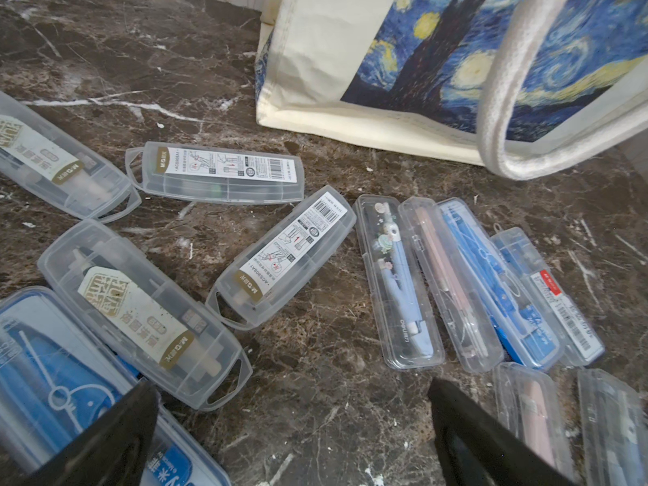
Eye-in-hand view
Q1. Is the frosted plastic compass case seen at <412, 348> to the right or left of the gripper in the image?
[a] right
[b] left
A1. [a] right

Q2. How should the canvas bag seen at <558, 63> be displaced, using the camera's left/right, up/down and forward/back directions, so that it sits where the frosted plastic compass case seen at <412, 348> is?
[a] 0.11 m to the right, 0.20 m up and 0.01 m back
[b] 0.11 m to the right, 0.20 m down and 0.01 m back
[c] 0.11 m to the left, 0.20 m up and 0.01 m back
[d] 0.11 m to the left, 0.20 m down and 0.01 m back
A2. [d] 0.11 m to the left, 0.20 m down and 0.01 m back

